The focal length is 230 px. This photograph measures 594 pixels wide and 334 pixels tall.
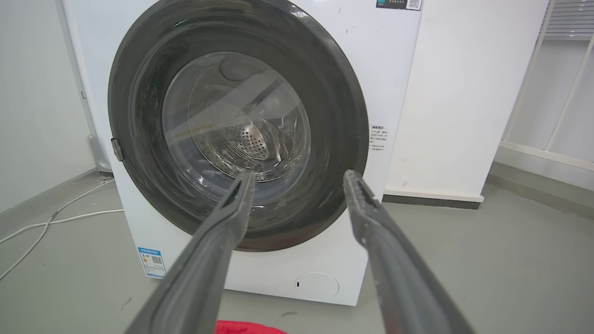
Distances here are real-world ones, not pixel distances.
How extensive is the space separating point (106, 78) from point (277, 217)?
0.43 meters

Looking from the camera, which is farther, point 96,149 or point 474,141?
point 96,149

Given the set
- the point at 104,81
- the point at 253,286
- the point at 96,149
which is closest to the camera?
the point at 104,81

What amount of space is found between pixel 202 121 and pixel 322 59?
285mm

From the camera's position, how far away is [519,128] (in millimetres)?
1114

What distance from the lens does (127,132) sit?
447 mm

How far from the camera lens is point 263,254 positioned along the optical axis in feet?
1.89

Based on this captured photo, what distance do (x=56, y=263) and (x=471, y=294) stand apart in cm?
134.2

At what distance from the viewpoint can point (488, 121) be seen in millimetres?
914

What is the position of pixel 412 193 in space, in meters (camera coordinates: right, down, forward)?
(0.560, 0.134, 1.090)

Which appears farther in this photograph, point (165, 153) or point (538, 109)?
point (538, 109)

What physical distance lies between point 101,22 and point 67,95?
952 mm

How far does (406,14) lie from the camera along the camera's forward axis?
0.34 meters

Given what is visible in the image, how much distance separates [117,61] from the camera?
397 mm

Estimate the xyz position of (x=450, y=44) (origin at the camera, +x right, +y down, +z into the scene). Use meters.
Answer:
(0.572, -0.443, 0.821)

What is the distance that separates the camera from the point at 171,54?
1.286ft

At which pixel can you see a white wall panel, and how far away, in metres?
(464, 93), 0.883 metres

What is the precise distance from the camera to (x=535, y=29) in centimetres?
76.0
